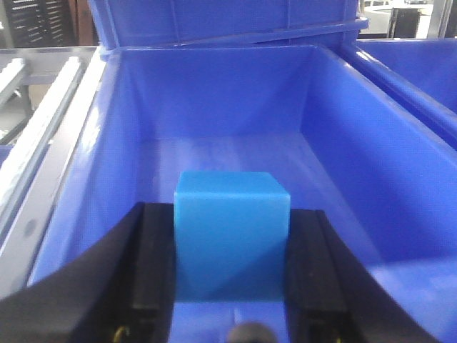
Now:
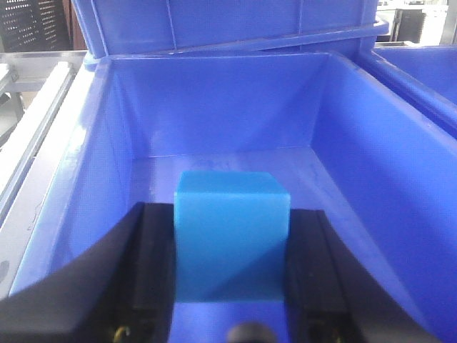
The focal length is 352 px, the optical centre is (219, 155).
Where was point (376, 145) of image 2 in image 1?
[352, 123]
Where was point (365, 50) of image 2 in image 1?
[347, 43]
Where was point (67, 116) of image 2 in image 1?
[81, 104]
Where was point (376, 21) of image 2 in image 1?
[357, 17]
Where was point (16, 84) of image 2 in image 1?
[30, 77]
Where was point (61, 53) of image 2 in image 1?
[72, 48]
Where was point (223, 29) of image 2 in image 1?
[221, 24]
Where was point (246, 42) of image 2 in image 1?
[241, 36]
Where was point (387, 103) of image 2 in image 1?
[360, 87]
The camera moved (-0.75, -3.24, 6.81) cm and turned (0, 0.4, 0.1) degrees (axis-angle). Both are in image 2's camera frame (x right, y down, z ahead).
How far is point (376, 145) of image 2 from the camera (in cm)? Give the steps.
Same point in image 1: (352, 123)
Lens distortion: small
Without the rotation = (352, 123) rotated by (0, -0.4, -0.1) degrees = (349, 123)
Disparity in x = 349 - 376 = -27 px
Pixels from centre = 349 - 219 = 130 px
Depth = (focal length * move right - pixels from centre * move ahead) / disparity = (352 * (-0.75) - 130 * 6.81) / (-27) = (-264 - 885.3) / (-27) = -1149.3 / (-27) = 42.6 cm
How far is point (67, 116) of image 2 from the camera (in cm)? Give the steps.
Same point in image 1: (81, 104)
Lens distortion: small
Without the rotation = (81, 104) rotated by (0, -0.4, -0.1) degrees = (78, 104)
Disparity in y = 104 - 116 = -12 px
Pixels from centre = 104 - 155 = -51 px
Depth = (focal length * move down - pixels from centre * move ahead) / disparity = (352 * (-3.24) - (-51) * 6.81) / (-12) = (-1140.48 - (-347.31)) / (-12) = -793.17 / (-12) = 66.1 cm
